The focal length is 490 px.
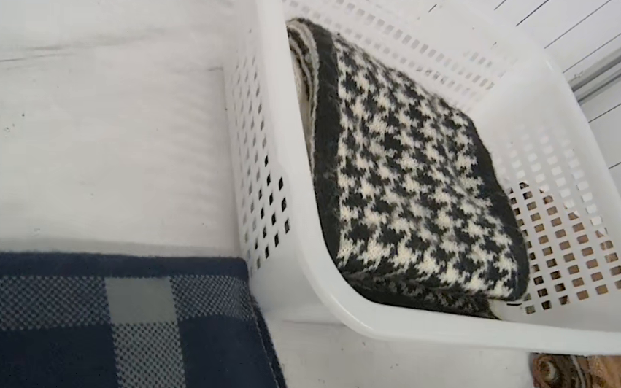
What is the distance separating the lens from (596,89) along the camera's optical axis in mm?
837

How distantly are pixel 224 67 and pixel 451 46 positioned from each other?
0.218 metres

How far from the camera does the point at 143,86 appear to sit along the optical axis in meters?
0.305

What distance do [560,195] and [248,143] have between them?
319 mm

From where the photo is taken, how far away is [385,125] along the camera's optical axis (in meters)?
0.354

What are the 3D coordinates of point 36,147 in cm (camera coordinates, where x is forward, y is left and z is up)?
(23.8, 14.3, 2.2)

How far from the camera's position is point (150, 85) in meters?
0.310

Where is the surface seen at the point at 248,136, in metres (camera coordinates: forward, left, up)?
(0.294, 0.039, 0.031)

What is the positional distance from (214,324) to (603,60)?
79.7 cm

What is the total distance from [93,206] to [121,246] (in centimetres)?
2.5

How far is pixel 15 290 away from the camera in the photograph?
0.195 metres

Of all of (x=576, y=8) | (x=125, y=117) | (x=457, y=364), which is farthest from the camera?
(x=576, y=8)

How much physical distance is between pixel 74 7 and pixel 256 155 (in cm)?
14.8

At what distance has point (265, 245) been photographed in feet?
0.855

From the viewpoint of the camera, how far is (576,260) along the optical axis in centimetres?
44.8

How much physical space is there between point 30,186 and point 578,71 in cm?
84.9

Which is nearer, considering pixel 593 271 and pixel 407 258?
pixel 407 258

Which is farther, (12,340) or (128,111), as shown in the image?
(128,111)

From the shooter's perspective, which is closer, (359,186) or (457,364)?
(359,186)

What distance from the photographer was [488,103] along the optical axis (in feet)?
1.736

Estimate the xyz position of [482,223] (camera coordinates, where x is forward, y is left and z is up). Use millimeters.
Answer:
(384, -124, -22)

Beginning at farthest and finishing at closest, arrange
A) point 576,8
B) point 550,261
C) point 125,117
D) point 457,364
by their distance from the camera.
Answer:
point 576,8 > point 550,261 > point 457,364 > point 125,117

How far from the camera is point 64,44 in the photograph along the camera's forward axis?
0.915 feet
